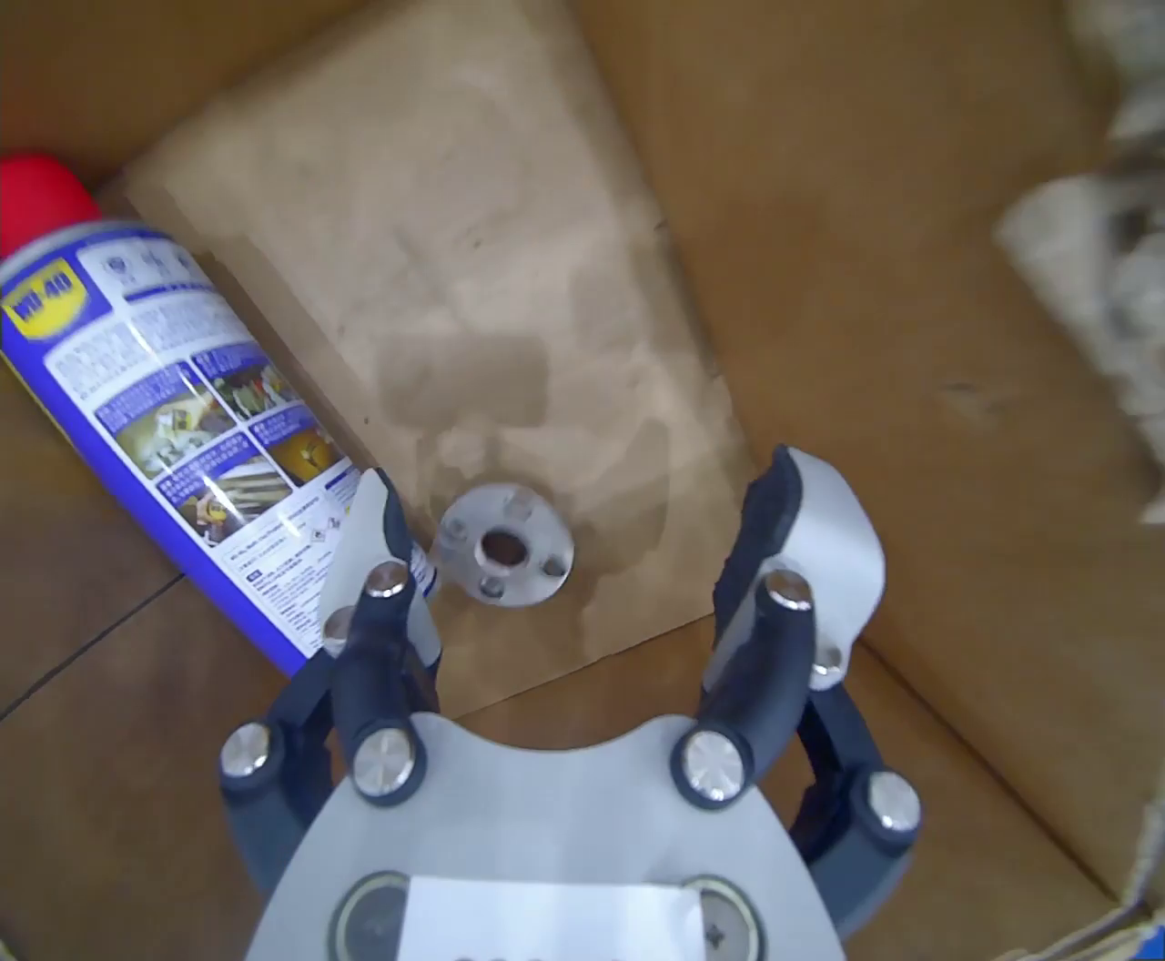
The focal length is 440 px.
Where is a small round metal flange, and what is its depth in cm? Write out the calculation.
Pixel: (506, 556)
Opposite edges: (450, 507), (561, 585)
Apparent size = sqrt((561 - 450)**2 + (585 - 507)**2) = 136 px
True size ~ 5.6 cm
Depth = focal length * true size / apparent size = 440 * 5.6 / 136 = 18.1 cm
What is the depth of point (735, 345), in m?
0.155
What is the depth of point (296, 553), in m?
0.133
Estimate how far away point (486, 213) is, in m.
0.161
